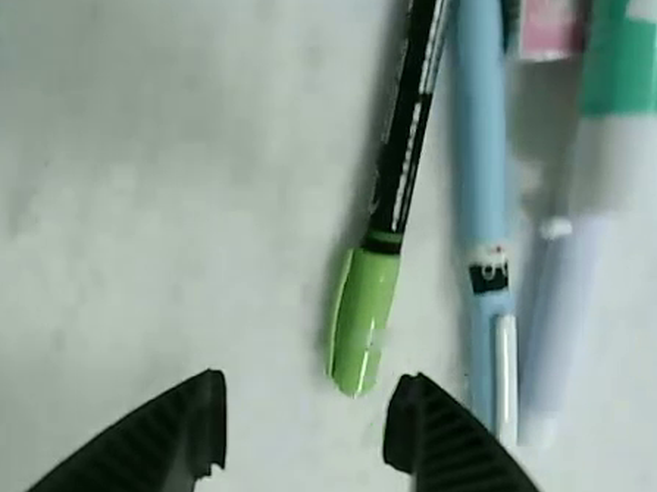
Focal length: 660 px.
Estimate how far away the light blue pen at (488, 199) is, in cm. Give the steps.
Actual size ≈ 1.4 cm
Edges: (455, 201), (508, 199)
Apparent size = sqrt((508 - 455)^2 + (201 - 199)^2) = 53 px
Distance from the camera = focal length * actual size / apparent size = 660 * 1.4 / 53 = 17.4 cm
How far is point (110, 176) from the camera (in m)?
0.180
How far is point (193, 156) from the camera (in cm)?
17.9
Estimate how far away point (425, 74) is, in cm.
17.1
